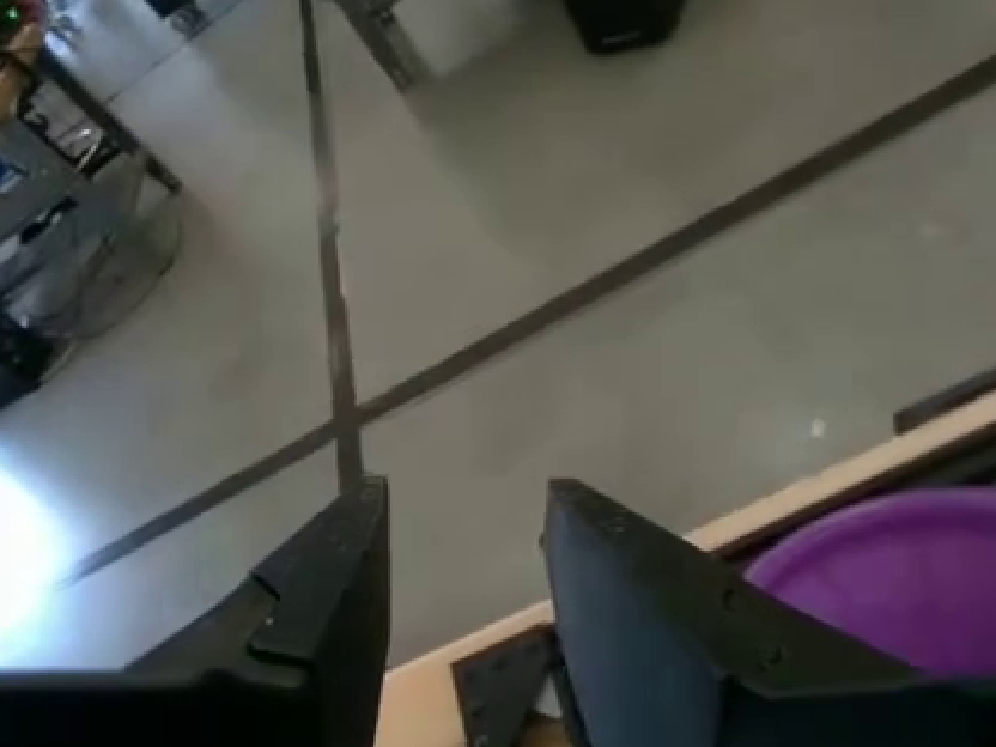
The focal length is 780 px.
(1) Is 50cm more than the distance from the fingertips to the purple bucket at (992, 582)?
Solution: yes
